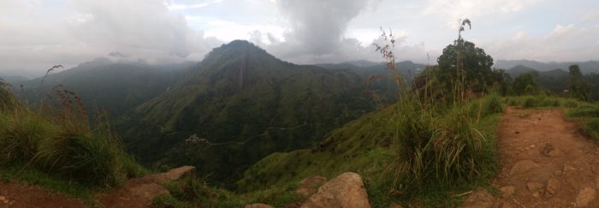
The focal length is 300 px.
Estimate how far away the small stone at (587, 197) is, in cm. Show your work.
Endpoints: (576, 205), (595, 189)
Actual size ~ 35.2 cm
Apparent size = sqrt((595 - 576)**2 + (205 - 189)**2) = 25 px
Depth = focal length * actual size / apparent size = 300 * 35.2 / 25 = 422.4 cm
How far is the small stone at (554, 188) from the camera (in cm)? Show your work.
Endpoints: (550, 178), (550, 195)
Actual size ~ 26.4 cm
Apparent size = 195 - 178 = 17 px
Depth = focal length * actual size / apparent size = 300 * 26.4 / 17 = 465.9 cm
